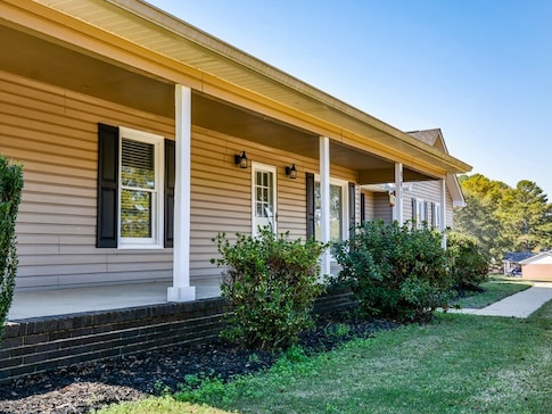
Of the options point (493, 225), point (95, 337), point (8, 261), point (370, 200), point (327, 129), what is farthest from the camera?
point (493, 225)

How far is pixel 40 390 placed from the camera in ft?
10.8

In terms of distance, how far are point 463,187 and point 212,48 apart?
128 feet

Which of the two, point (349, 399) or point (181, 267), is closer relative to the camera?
point (349, 399)

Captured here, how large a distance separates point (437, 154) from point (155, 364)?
796 centimetres

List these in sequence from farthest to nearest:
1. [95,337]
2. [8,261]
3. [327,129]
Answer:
[327,129]
[95,337]
[8,261]

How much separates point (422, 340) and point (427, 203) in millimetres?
12196

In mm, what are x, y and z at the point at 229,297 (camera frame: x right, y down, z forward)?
(-446, 868, 4674)

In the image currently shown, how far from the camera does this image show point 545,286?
14377mm

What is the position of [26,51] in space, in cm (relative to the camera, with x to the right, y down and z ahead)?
(-229, -143, 451)

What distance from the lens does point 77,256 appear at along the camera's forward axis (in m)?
5.96

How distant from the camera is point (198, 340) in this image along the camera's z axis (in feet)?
15.7

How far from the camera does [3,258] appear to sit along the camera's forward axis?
264cm

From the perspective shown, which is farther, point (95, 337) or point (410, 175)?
point (410, 175)

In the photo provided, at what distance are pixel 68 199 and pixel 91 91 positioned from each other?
1319mm

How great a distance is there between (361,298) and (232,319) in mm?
2719

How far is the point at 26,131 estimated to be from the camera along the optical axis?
216 inches

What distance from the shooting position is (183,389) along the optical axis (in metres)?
3.52

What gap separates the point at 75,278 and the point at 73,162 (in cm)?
141

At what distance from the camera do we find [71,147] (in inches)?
233

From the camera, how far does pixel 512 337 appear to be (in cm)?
571

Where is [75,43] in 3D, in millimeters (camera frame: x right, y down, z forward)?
(-1653, -1348, 4052)

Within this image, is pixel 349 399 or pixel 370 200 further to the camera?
pixel 370 200
